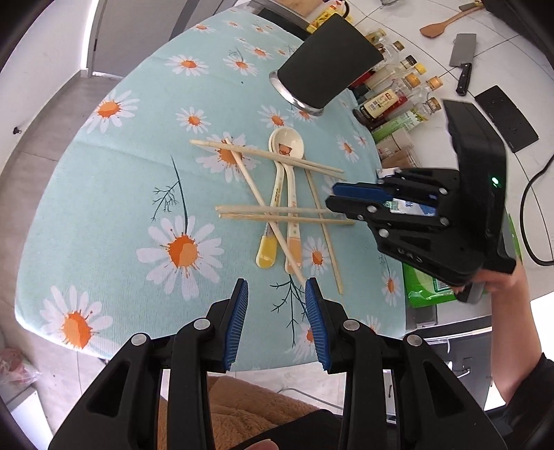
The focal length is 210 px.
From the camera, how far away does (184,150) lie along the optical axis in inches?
6.52

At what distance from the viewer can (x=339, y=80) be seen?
0.258 meters

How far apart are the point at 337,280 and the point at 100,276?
21.7 centimetres

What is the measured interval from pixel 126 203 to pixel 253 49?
396 mm

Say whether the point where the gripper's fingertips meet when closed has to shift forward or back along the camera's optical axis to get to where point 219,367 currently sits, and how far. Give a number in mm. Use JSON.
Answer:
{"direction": "back", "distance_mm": 68}

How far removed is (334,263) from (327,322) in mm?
150

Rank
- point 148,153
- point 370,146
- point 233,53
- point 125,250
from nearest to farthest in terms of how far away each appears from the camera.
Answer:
point 125,250 → point 148,153 → point 233,53 → point 370,146

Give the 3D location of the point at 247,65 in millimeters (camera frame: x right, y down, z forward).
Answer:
(-50, -273, 272)

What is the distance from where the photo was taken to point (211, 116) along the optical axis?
0.195 metres

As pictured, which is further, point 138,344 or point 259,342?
point 259,342

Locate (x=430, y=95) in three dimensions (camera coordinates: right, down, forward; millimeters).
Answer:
(392, -352, 359)

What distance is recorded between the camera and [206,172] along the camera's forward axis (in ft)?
0.564

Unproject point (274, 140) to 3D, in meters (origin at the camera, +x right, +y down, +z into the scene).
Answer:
(-0.004, -0.097, 0.214)

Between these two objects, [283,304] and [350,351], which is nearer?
[350,351]

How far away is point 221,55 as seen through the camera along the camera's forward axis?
245mm

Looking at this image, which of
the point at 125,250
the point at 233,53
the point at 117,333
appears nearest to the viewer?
the point at 117,333

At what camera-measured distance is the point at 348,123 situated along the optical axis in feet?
1.323

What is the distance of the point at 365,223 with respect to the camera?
11.61 inches

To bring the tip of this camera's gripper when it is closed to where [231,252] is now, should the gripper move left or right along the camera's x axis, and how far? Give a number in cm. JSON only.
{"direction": "left", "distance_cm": 3.6}

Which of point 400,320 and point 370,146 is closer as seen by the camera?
point 400,320

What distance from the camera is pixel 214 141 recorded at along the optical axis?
187 millimetres

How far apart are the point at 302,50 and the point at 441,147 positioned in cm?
36.1

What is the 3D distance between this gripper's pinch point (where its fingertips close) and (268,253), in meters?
0.048

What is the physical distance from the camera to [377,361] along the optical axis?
0.055m

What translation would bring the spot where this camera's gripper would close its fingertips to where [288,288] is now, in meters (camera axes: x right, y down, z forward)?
(0.010, 0.015, 0.053)

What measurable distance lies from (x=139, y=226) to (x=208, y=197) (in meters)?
0.061

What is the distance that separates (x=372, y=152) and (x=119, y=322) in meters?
0.513
